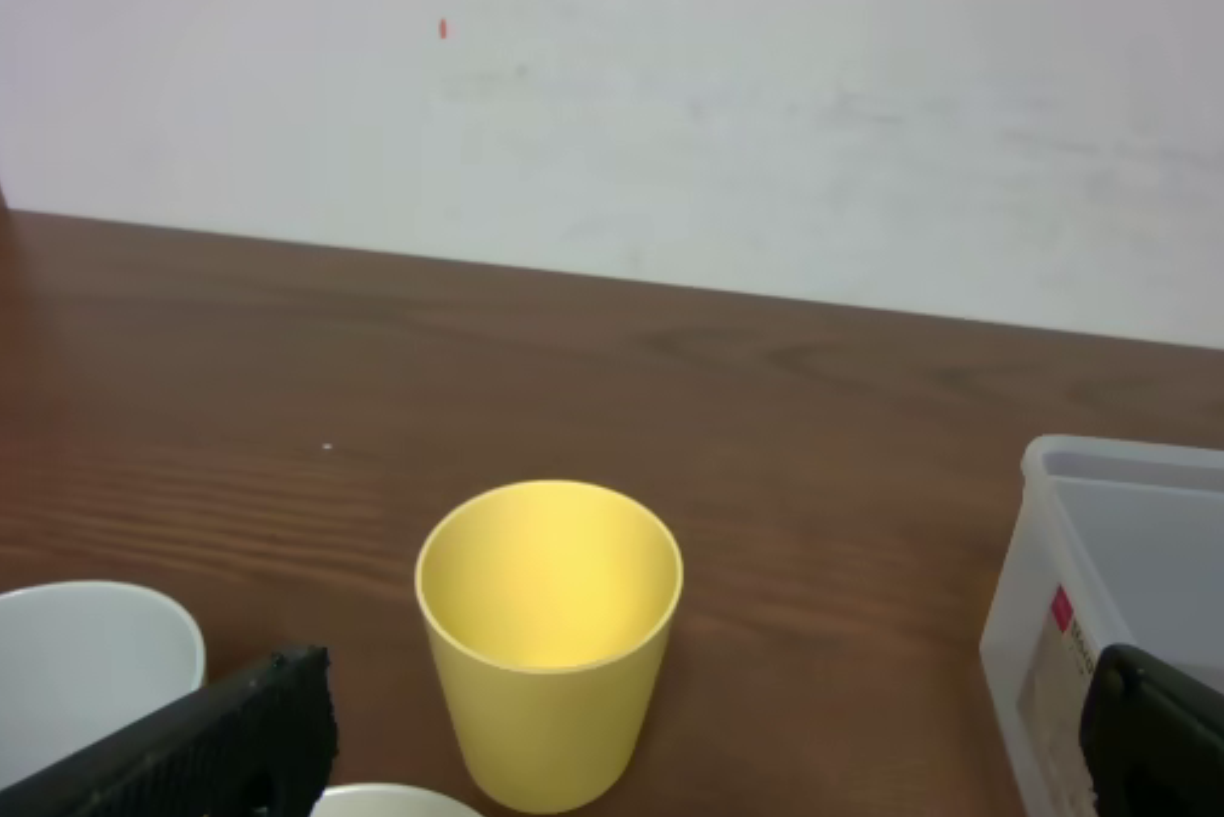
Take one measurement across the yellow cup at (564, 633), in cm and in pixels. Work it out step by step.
Real size ≈ 10.0 cm
Edges: (523, 482), (607, 789)
Size in the image = √((607 − 523)² + (789 − 482)²) = 318 px
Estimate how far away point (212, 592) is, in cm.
30.7
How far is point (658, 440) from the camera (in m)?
0.430
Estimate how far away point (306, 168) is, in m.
0.575
